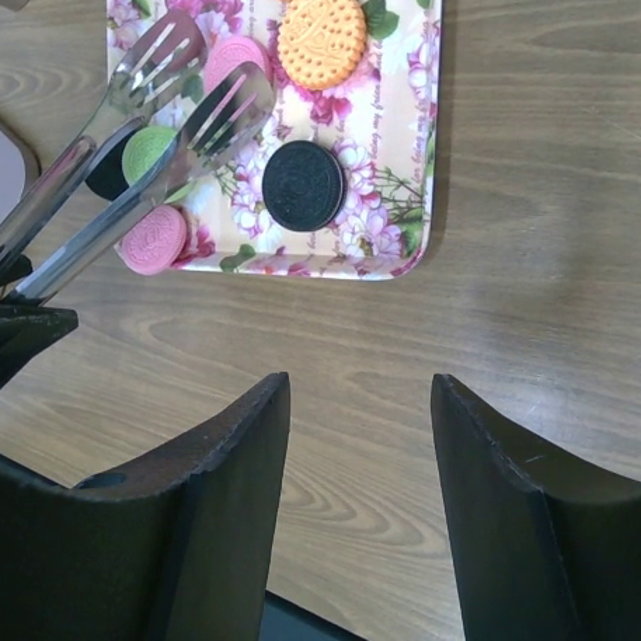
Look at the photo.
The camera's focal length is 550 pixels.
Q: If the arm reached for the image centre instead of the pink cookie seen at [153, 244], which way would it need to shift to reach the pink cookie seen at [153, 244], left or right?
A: left
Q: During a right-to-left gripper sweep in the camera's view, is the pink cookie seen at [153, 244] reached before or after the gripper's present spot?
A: after
